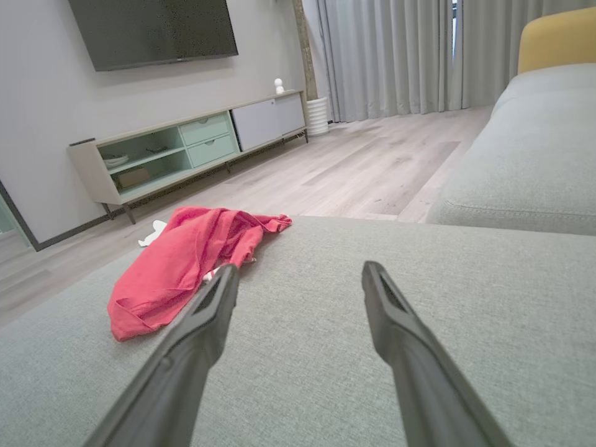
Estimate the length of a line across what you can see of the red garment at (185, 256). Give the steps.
Actual size ~ 17.9 cm
Edges: (109, 315), (243, 212)
Size in pixels = sqrt((243 - 109)**2 + (315 - 212)**2) = 169 px
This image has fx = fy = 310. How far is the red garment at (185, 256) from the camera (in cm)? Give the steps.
Distance = focal length * actual size / size in pixels = 310 * 17.9 / 169 = 32.8 cm
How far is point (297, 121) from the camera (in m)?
2.826
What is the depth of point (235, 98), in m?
2.673
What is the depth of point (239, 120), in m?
2.310
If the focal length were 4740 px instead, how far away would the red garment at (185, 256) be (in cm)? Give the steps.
Distance = focal length * actual size / size in pixels = 4740 * 17.9 / 169 = 502.0 cm
